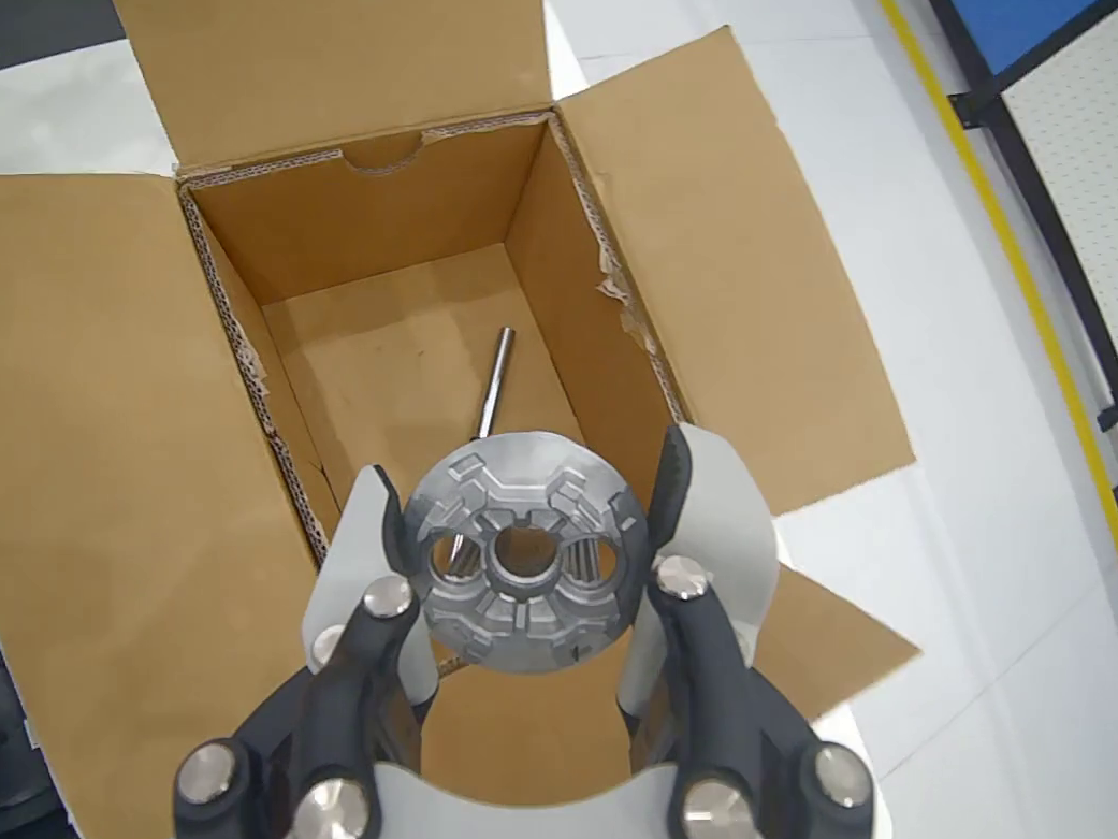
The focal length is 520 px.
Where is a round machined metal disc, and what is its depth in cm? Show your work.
Position in the image: (527, 538)
Edge pixels: (518, 433), (537, 672)
Apparent size = √((537 − 518)² + (672 − 433)²) = 240 px
Physical size ≈ 5.0 cm
Depth = focal length × physical size ÷ apparent size = 520 × 5.0 ÷ 240 = 10.8 cm
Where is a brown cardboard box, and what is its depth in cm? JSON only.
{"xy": [164, 377], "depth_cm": 23.9}
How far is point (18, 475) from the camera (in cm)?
19.7
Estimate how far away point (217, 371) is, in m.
0.253
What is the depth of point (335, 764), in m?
0.062
